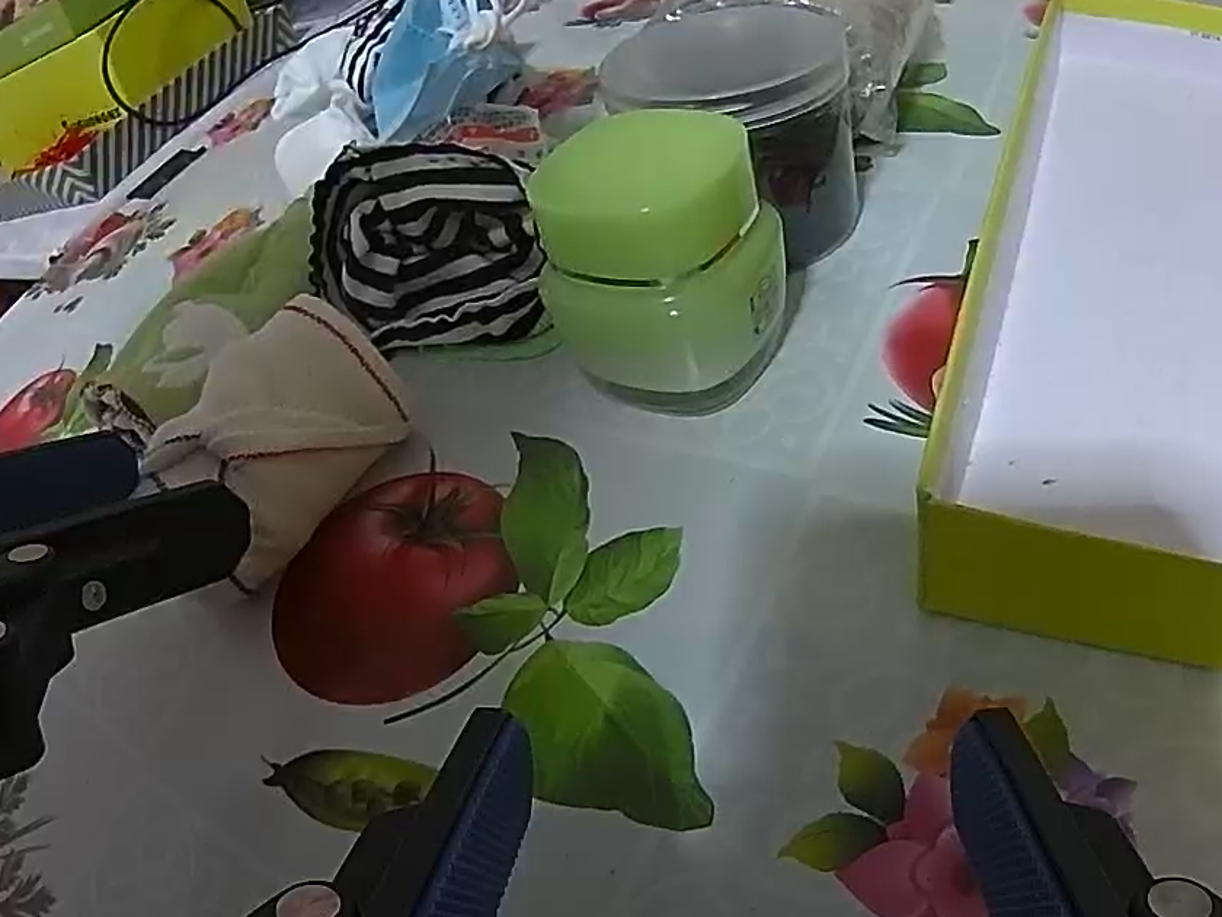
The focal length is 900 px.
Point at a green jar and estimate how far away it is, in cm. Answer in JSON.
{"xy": [662, 284], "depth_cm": 18.8}
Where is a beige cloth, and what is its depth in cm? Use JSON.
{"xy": [298, 409], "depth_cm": 19.2}
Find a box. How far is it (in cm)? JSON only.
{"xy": [40, 112], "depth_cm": 50.2}
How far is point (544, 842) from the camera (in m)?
0.15
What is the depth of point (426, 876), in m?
0.08
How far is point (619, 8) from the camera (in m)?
0.44
